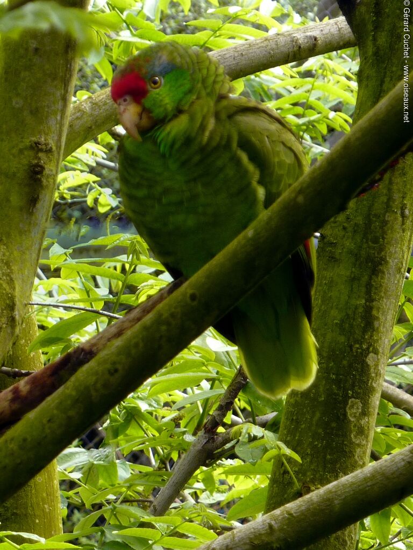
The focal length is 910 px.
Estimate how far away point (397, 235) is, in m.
0.747
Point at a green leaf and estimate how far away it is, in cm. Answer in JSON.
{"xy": [177, 382], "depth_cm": 77.8}
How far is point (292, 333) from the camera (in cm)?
83.0
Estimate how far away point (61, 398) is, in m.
0.577
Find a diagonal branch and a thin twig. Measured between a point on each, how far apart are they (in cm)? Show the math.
Diagonal branch: at (233, 63), depth ≈ 89.0 cm
Thin twig: at (76, 307), depth ≈ 77.7 cm
Offset in the image plane ≈ 27.3 cm
Depth offset = 89.0 - 77.7 = 11.3 cm
Distance = √(offset in the image plane² + depth offset²) = √(27.3² + 11.3²) = 29.5 cm
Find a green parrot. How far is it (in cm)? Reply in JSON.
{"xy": [215, 195], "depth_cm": 78.3}
